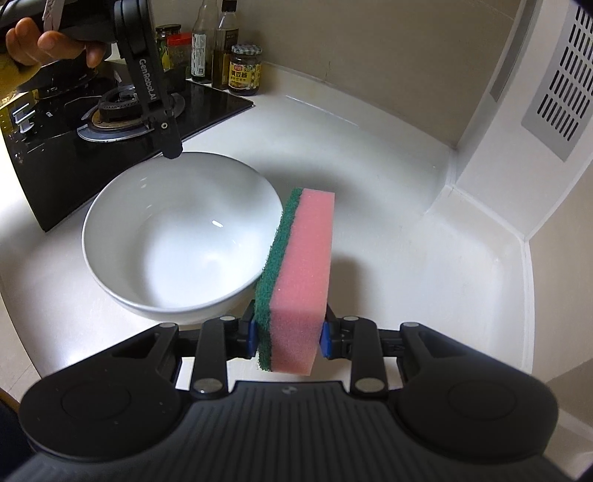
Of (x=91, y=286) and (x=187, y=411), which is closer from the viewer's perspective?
(x=187, y=411)

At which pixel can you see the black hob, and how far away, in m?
(111,111), 0.348 m

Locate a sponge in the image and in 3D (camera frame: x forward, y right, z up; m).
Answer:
(300,274), at (0.119, 0.005, -0.016)

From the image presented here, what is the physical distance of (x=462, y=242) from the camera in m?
0.34

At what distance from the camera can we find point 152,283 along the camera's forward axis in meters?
0.23

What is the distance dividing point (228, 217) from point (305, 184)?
133 millimetres

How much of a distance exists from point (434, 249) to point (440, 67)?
0.30 metres

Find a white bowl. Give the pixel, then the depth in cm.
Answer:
(182, 237), 25.9 cm

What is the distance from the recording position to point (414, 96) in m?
0.40

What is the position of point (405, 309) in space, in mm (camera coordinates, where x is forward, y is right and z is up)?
(260, 121, -72)

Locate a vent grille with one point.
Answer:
(556, 85)

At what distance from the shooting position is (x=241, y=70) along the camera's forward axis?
1.510 feet

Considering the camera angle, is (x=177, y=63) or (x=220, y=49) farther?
(x=177, y=63)

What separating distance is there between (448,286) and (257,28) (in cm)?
59.3

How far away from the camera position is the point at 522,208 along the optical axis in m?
0.27

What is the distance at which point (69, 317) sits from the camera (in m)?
0.19

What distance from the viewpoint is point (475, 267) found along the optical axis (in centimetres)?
31.2

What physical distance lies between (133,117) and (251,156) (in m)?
0.22

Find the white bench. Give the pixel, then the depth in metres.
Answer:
(389, 178), 0.398 metres

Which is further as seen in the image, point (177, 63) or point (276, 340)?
point (177, 63)

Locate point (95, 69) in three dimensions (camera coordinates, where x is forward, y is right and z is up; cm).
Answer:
(53.3, -54.6, 48.0)

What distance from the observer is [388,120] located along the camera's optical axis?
1.454 feet
